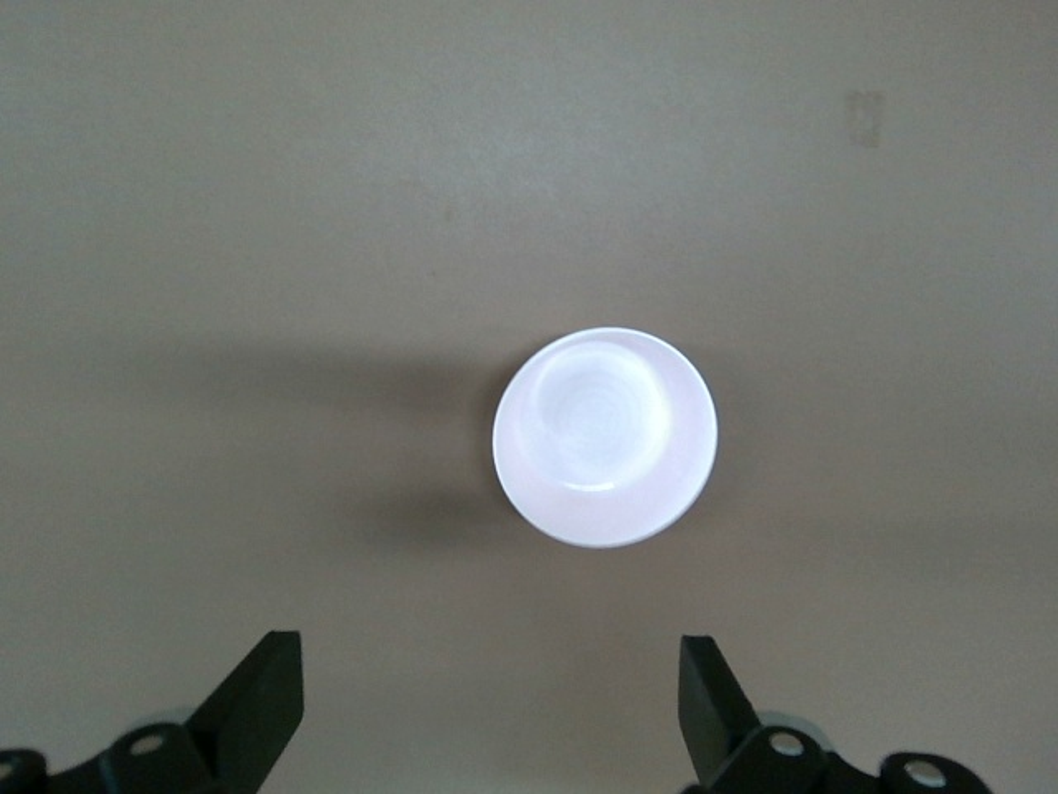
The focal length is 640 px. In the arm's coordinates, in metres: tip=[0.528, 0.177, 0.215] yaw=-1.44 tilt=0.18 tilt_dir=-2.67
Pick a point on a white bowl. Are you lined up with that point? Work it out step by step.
White bowl: at (604, 430)
Spot straight below the gripper: (492, 418)
Gap right in the image ≈ 0.066 m
Gap up in the image ≈ -0.012 m
Image right, in the arm's axes = (cos(yaw), sin(yaw)) = (cos(-1.44), sin(-1.44)) = (0.130, -0.991)
Image up, in the arm's axes = (-sin(yaw), cos(yaw)) = (0.991, 0.130)
Move = gap right × image right + gap up × image up = 0.066 × (0.130, -0.991) + (-0.012) × (0.991, 0.130) = (-0.003, -0.067) m
Goal = tip + move = (0.528, 0.177) + (-0.003, -0.067) = (0.525, 0.110) m
Distance to move = √((-0.003)² + (-0.067)²) = 0.067 m
Lined up (within 0.02 m)? 0.067 ≥ 0.02, so no
